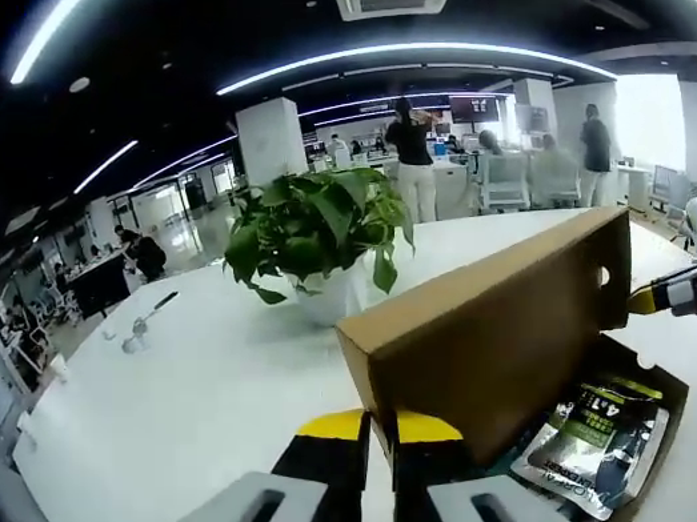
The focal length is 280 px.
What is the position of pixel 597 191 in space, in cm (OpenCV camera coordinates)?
(285.4, -89.9, 223.7)

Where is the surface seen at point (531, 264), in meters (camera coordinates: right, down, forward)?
(0.085, 0.000, 0.112)

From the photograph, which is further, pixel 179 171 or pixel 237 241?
pixel 179 171

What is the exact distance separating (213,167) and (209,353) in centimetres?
571.0

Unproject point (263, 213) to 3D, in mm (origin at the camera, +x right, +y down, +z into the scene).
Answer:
(-141, -78, 443)

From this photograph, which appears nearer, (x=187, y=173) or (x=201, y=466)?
(x=201, y=466)

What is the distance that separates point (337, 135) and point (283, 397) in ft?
19.13

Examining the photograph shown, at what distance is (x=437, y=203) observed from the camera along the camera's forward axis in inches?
112.23

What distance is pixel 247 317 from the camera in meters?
0.65

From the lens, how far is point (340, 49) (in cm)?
295.8

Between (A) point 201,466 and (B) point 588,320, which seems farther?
(A) point 201,466

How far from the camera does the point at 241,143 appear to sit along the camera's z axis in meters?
4.87

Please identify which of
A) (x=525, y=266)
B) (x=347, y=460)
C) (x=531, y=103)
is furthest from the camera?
(x=531, y=103)

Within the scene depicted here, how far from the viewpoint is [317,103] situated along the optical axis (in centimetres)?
519.7

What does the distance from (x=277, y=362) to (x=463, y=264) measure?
0.49 m

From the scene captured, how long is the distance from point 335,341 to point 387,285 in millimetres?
151

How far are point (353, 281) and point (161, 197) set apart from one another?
6.07m

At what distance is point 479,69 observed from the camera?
386.1 centimetres

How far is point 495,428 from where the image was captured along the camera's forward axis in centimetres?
17.9

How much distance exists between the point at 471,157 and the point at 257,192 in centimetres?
272.5

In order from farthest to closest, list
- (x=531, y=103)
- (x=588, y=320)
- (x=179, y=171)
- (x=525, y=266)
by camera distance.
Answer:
(x=179, y=171)
(x=531, y=103)
(x=588, y=320)
(x=525, y=266)

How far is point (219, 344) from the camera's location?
1.843 ft

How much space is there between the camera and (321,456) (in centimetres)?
7.0
